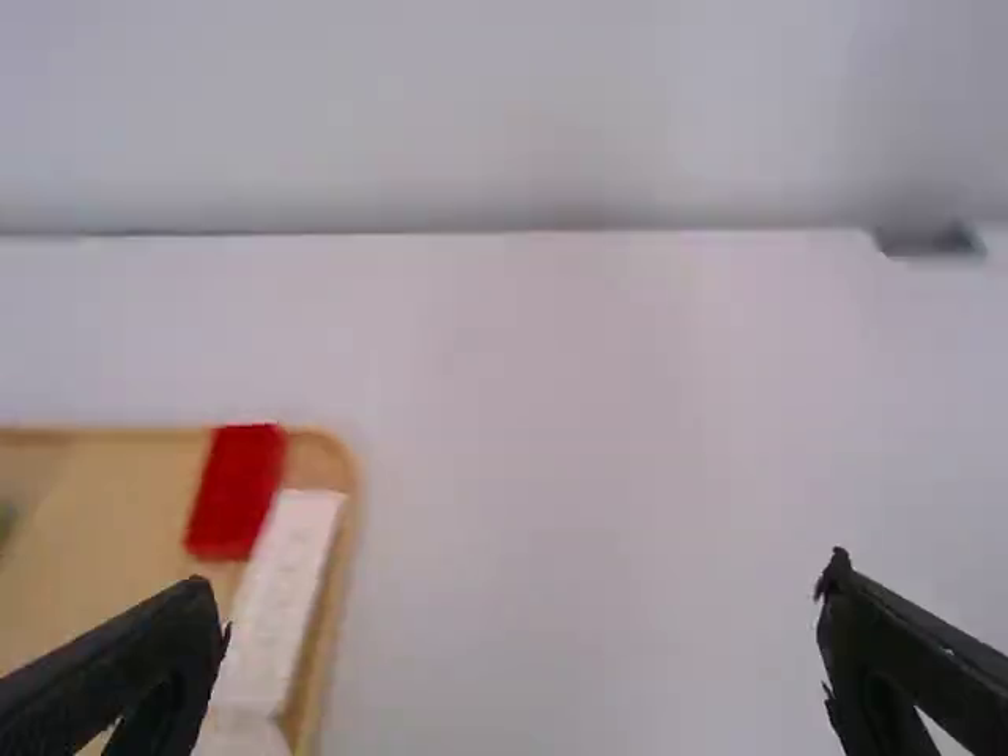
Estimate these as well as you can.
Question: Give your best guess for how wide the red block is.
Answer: Maybe 3.5cm.

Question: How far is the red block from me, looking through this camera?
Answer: 29.0cm from the camera.

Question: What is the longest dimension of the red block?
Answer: I'd put the red block at 6.8cm.

